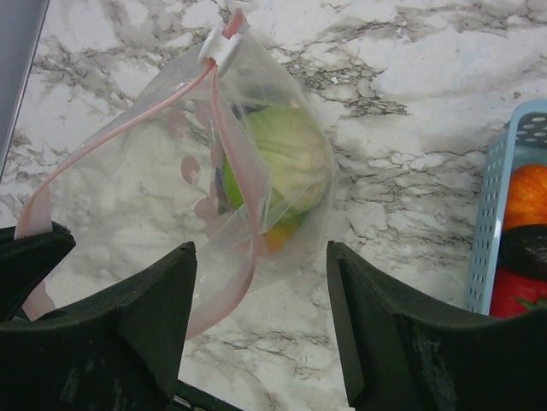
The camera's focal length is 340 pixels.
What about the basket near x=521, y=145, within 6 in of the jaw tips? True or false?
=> False.
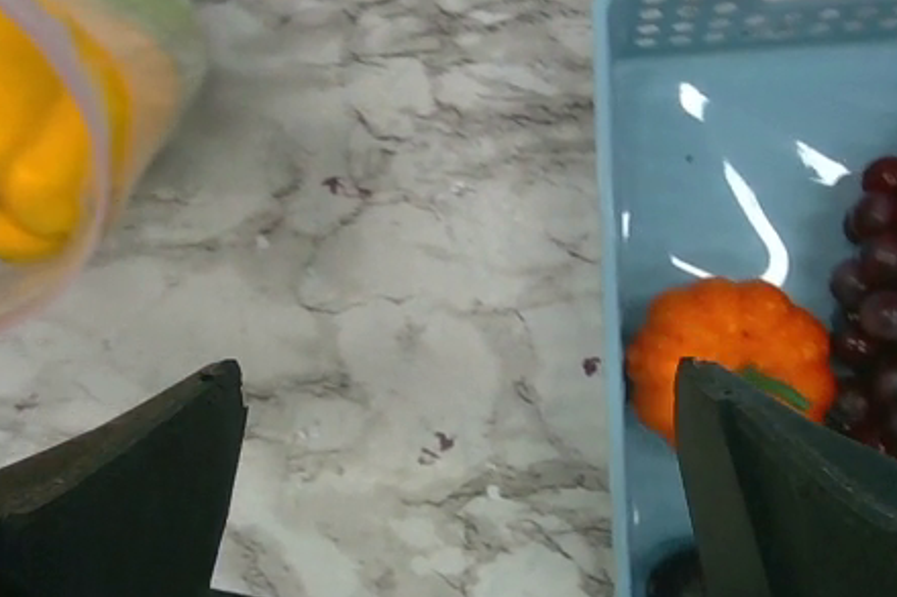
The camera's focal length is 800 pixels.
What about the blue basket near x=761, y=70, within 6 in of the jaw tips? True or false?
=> False.
